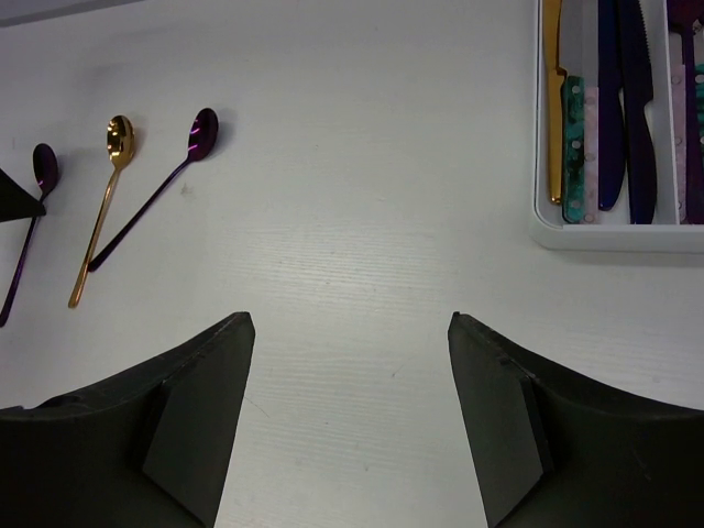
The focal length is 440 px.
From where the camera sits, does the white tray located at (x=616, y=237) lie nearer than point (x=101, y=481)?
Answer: No.
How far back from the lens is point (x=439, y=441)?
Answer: That's 29.8 cm.
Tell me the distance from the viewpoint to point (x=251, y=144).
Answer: I'd say 41.7 cm.
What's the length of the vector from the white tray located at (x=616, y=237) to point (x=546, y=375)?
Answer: Estimated: 22.4 cm.
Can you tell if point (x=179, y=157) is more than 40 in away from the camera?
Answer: No.
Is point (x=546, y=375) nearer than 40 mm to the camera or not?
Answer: No.
